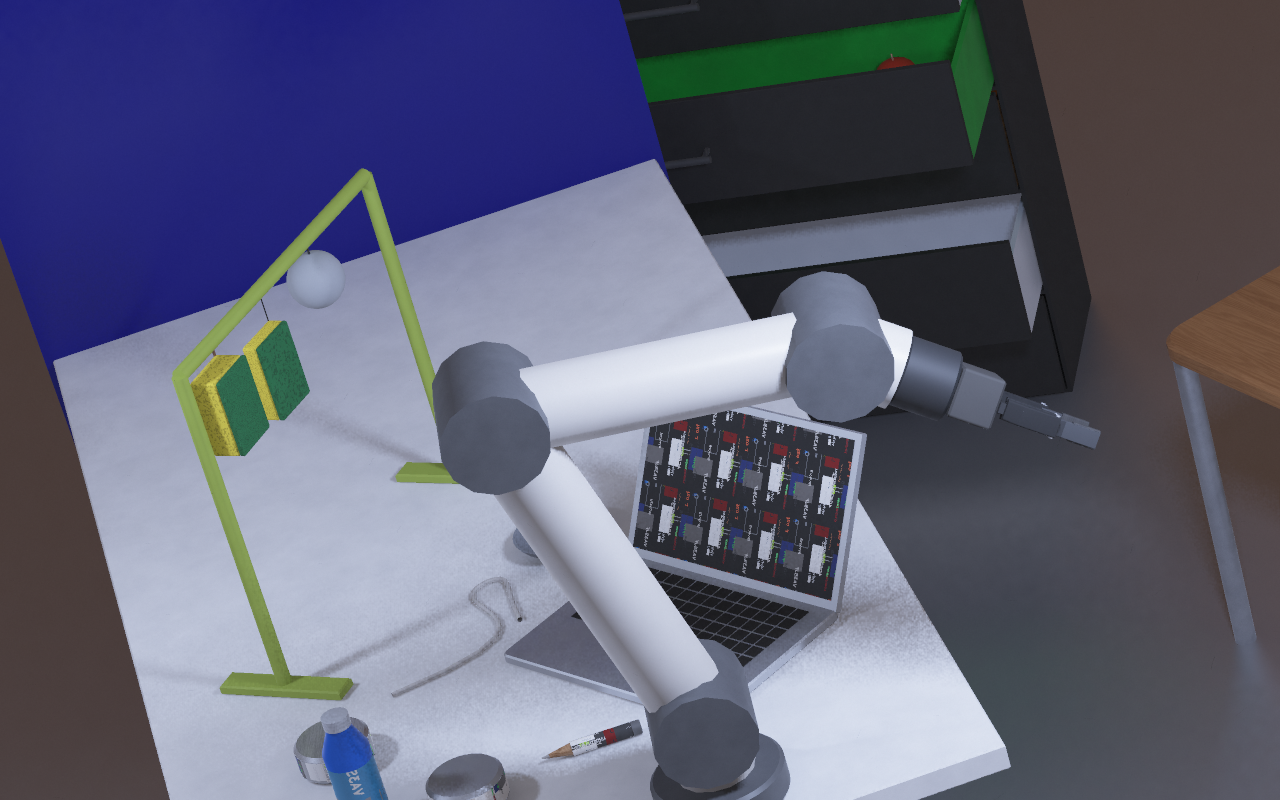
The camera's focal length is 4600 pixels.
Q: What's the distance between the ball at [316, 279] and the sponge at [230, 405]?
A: 0.25 m
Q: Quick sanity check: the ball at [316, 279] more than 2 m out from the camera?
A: yes
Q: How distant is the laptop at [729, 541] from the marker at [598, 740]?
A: 0.33 m
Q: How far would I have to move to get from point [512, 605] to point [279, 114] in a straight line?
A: 1.03 m
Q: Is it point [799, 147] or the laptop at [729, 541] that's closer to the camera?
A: the laptop at [729, 541]
